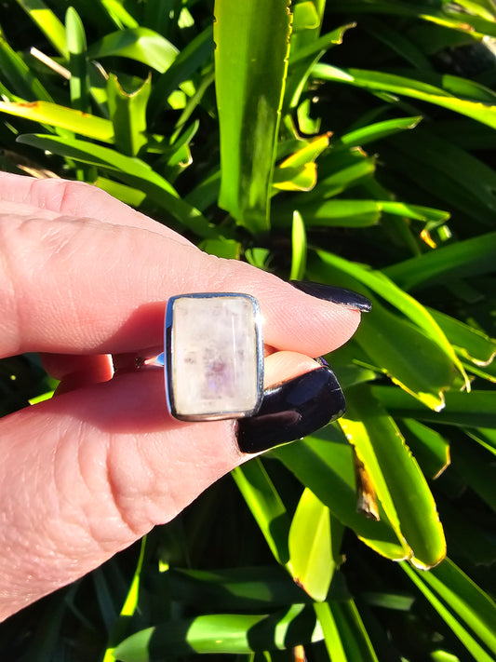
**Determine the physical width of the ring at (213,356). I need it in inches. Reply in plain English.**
The true width of the ring at (213,356) is 0.5 in.

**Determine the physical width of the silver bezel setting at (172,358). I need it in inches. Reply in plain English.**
The true width of the silver bezel setting at (172,358) is 0.5 in.

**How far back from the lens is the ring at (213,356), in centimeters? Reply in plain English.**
The ring at (213,356) lies at roughly 11.8 cm from the camera.

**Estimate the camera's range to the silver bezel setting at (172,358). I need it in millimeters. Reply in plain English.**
In camera coordinates, the silver bezel setting at (172,358) has a depth of 116 mm.

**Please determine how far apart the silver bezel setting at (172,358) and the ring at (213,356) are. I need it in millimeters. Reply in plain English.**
Taking depth into account, the silver bezel setting at (172,358) and the ring at (213,356) are 6 mm apart.

